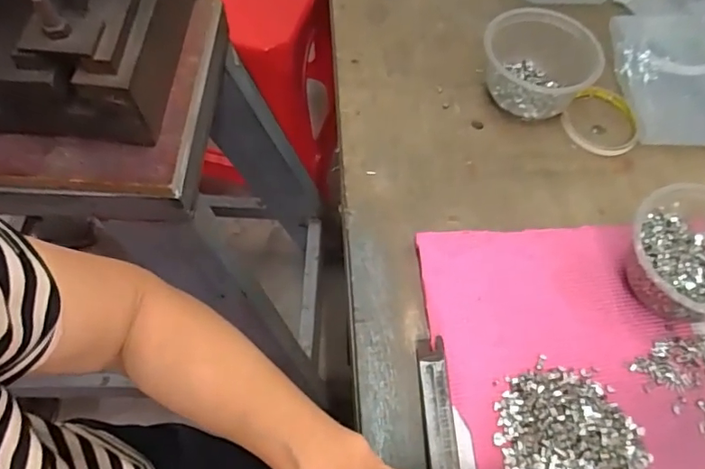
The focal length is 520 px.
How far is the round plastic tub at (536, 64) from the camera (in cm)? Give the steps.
Endpoints: (485, 64), (605, 64)
Actual span ≈ 12.4 cm
Span in pixels = 605 - 485 = 120 px
Depth = focal length * actual span / span in pixels = 520 * 12.4 / 120 = 53.7 cm
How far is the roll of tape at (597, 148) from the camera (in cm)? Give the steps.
Endpoints: (560, 123), (636, 123)
Actual span ≈ 7.9 cm
Span in pixels = 636 - 560 = 76 px
Depth = focal length * actual span / span in pixels = 520 * 7.9 / 76 = 54.1 cm
